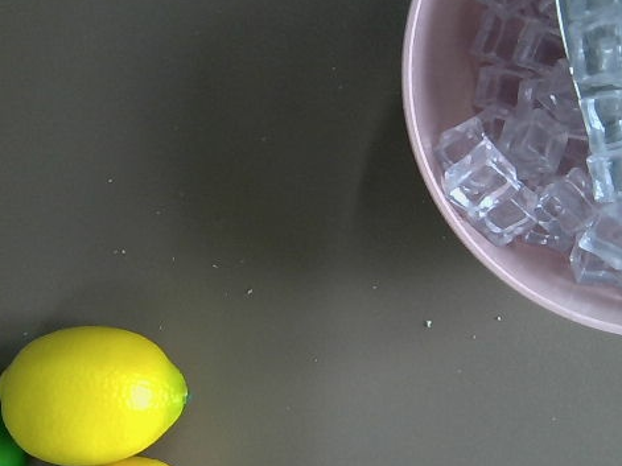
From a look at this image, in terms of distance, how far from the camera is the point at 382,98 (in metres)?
0.324

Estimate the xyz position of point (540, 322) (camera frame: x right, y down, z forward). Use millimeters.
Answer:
(124, 49, 327)

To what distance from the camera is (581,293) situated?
0.258 m

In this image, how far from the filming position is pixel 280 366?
34.1 cm

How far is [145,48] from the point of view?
1.094 feet

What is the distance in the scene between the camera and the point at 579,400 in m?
0.329

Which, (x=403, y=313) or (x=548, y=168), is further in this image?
(x=403, y=313)

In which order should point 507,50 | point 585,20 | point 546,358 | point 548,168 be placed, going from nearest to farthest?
1. point 585,20
2. point 548,168
3. point 507,50
4. point 546,358

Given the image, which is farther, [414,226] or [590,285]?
[414,226]

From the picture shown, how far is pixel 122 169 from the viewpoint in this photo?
0.340 m

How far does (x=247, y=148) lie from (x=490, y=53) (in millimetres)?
135

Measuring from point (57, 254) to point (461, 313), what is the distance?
0.744 ft

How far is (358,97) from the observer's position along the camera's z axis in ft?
1.068

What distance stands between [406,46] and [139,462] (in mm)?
243

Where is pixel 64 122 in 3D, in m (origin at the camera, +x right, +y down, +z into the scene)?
(-0.136, -0.061, 0.341)

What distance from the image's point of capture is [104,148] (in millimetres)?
340

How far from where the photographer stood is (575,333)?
32.6 cm

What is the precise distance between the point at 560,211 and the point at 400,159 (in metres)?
0.093

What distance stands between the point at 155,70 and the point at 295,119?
8.1cm

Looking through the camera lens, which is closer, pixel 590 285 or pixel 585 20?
pixel 585 20

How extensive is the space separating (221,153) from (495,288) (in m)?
0.166

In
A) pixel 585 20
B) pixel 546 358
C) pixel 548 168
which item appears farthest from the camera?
pixel 546 358

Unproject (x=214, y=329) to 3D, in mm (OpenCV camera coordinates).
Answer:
(-54, 54, 343)
